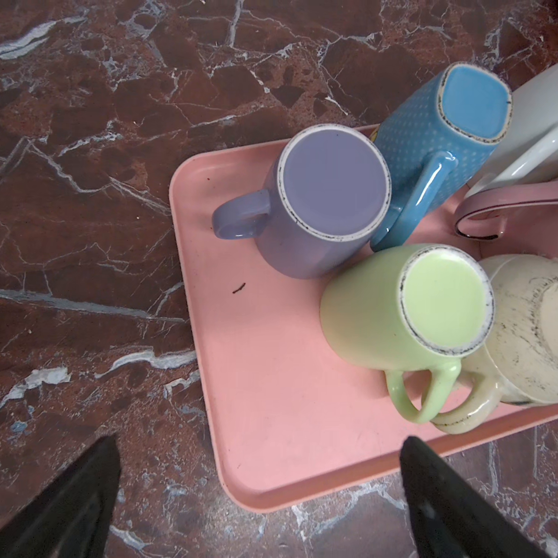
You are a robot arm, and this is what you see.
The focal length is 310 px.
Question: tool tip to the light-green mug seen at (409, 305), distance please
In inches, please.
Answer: Distance is 4.5 inches.

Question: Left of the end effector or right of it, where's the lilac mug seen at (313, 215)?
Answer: Right, that's it.

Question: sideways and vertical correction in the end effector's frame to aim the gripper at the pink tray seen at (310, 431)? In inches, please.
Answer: Go 1.5 inches right and 5.0 inches down.

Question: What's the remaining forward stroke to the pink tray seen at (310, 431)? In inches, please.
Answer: It's 4.4 inches.

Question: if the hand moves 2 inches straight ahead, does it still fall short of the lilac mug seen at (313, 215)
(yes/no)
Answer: Yes.

